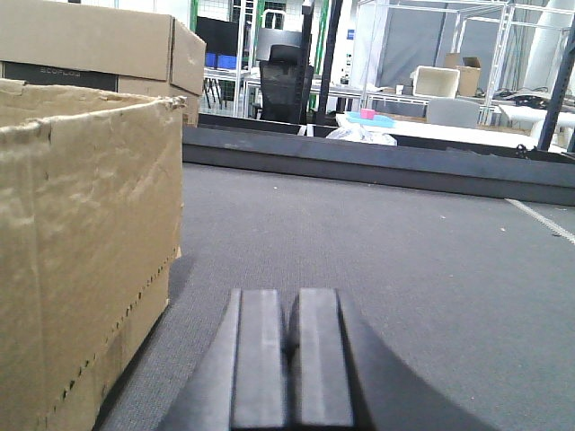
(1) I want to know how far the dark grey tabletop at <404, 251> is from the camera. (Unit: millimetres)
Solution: 616mm
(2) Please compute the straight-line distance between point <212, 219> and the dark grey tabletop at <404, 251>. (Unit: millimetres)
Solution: 282mm
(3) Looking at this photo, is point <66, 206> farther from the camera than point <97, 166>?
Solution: no
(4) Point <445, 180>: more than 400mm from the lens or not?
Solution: yes
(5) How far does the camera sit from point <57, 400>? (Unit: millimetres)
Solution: 212mm
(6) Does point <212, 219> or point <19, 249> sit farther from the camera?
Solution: point <212, 219>
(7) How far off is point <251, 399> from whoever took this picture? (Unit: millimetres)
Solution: 75mm
